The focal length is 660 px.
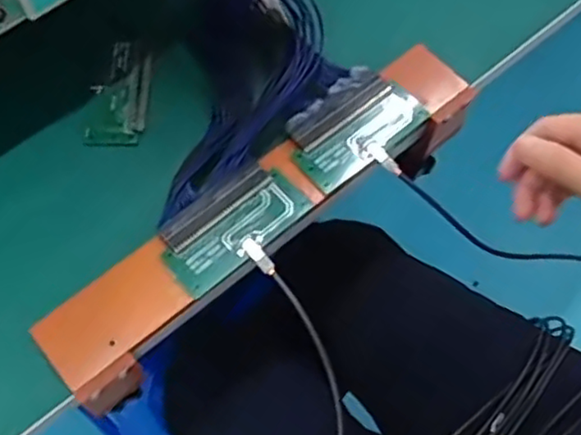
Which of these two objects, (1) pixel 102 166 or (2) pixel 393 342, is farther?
(2) pixel 393 342

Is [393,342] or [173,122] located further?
[393,342]

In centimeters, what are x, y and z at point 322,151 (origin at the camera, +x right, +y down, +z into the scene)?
(2.1, -4.4, 44.8)

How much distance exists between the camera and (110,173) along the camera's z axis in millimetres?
446

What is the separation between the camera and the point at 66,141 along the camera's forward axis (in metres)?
0.455

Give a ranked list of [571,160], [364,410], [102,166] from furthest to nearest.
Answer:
[364,410] > [102,166] > [571,160]

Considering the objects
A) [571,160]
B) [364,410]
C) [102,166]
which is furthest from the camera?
[364,410]

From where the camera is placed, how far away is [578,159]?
404mm

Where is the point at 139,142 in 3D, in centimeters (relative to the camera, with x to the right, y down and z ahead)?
(-10.7, -5.3, 45.7)

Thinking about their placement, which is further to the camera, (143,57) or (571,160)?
(143,57)

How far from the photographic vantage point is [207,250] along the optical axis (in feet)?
1.360

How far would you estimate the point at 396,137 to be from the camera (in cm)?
46.6

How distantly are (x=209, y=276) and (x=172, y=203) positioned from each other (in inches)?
2.12

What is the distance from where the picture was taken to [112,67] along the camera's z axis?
0.483m

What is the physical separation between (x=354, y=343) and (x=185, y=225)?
243mm

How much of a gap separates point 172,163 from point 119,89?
0.242ft

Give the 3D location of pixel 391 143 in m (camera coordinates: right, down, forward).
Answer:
(0.070, -0.052, 0.467)

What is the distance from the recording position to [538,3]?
1.951 feet

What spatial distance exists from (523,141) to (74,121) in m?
0.303

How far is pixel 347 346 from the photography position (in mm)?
594

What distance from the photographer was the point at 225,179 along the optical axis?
43.4 cm

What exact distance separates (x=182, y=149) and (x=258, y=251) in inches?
3.83
